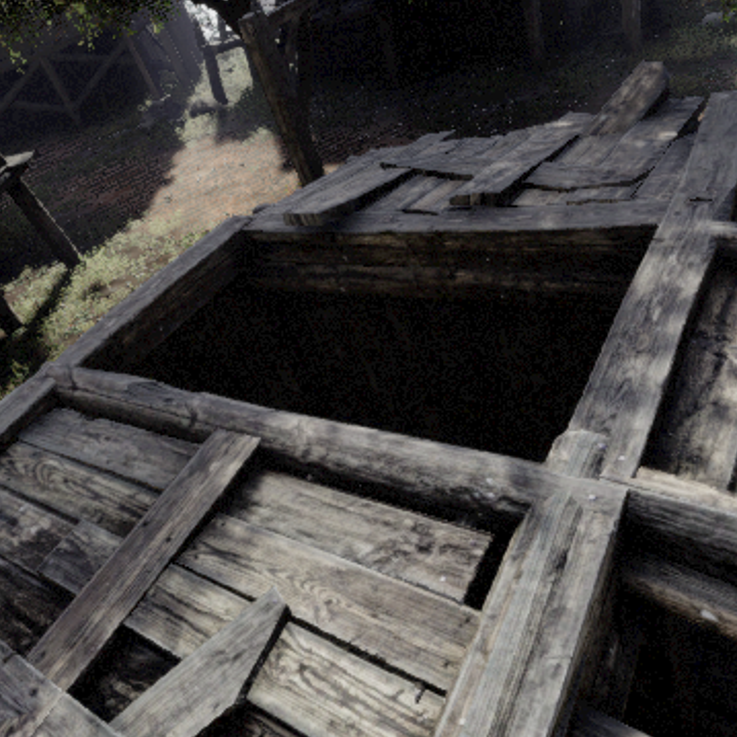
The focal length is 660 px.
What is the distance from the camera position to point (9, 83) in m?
26.6

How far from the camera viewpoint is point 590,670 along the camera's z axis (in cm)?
282

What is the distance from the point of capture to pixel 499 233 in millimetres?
5248

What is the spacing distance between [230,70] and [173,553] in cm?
2732

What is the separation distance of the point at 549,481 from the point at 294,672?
1.48 meters

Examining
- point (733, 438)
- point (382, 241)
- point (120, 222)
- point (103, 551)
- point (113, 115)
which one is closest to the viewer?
point (733, 438)

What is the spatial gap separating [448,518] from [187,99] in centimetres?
2551

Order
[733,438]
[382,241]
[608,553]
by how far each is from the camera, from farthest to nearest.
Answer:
[382,241] → [733,438] → [608,553]

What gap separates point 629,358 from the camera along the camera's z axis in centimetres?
374

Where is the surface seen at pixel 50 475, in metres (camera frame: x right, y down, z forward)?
(-2.33, 0.77, 4.81)

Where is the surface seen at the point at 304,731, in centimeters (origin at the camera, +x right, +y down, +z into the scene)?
(-27, 151, 285)

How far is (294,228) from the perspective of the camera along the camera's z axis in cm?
654

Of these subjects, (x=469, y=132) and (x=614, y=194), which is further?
(x=469, y=132)

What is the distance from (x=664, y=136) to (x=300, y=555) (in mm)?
5104

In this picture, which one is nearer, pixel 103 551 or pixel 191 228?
pixel 103 551

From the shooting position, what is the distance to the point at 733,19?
1656 centimetres

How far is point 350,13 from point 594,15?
764 centimetres

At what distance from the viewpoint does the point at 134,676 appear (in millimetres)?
3339

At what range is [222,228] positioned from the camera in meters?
7.14

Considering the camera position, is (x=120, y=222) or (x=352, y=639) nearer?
(x=352, y=639)

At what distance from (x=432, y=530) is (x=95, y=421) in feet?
9.79

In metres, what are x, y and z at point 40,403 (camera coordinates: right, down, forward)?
(-2.77, 0.28, 5.49)

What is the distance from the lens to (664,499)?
3.10 metres
